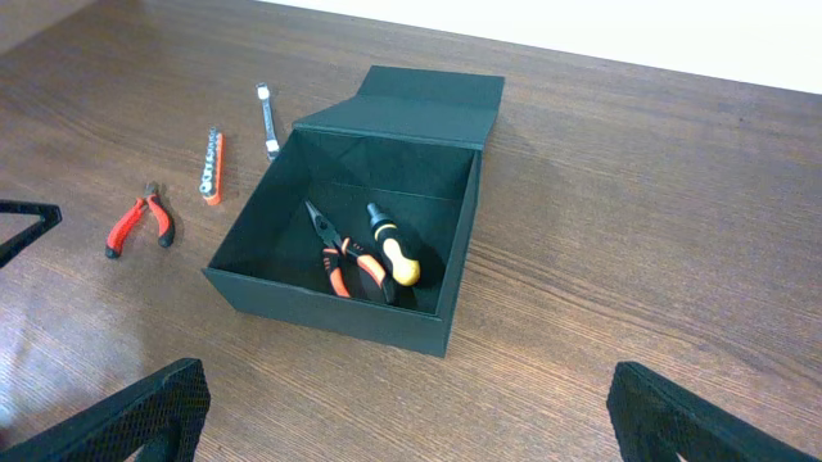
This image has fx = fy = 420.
gripper tip distance to the screwdriver @ (401, 265) (m): 0.293
lateral correction for the dark green box @ (387, 149): left
forward reach from the fingertips to the dark green box @ (387, 149) (m): 0.353
